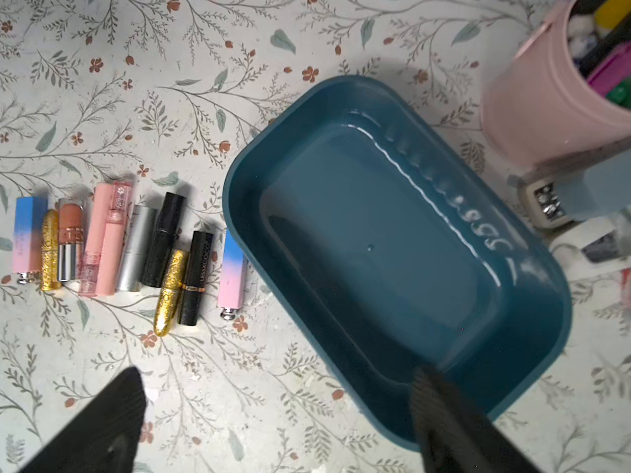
L/R of the gold glitter lipstick at x=169, y=298 w.r.t. gripper	left
the gold glitter lipstick at x=169, y=298 distance along gripper axis	0.17 m
